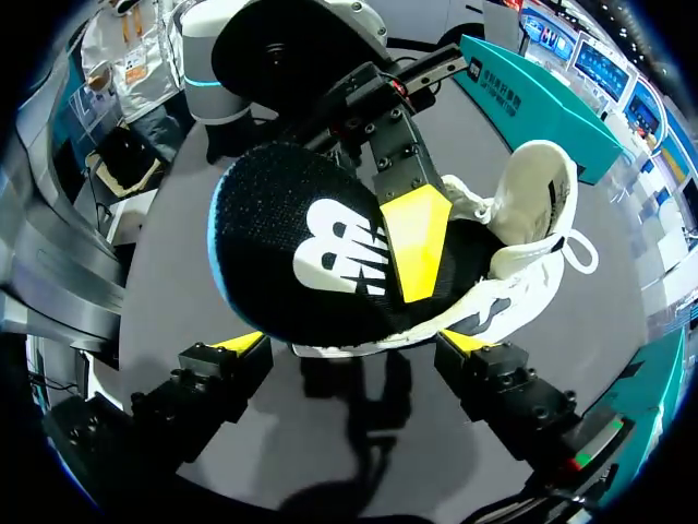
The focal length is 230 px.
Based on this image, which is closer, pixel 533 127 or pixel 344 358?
pixel 344 358

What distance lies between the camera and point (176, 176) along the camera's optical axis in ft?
0.936

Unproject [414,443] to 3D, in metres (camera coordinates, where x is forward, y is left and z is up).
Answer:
(0.147, -0.054, -0.171)

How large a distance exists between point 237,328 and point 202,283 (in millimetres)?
68

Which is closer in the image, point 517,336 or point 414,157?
point 414,157

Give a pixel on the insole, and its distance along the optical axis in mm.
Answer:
(317,257), 62 mm

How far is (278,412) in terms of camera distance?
0.524 feet

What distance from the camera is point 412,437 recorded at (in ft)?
0.492

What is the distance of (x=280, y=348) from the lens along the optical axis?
0.186 m

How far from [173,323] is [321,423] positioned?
186 millimetres

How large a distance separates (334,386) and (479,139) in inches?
16.18

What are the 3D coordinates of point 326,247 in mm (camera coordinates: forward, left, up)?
(65, 8, 1)

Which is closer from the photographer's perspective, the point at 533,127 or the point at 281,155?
the point at 281,155

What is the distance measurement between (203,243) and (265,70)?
218mm

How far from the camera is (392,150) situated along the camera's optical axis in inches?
3.40

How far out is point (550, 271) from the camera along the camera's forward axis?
0.152 metres

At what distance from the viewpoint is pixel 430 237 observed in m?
0.077

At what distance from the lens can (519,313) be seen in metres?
0.153
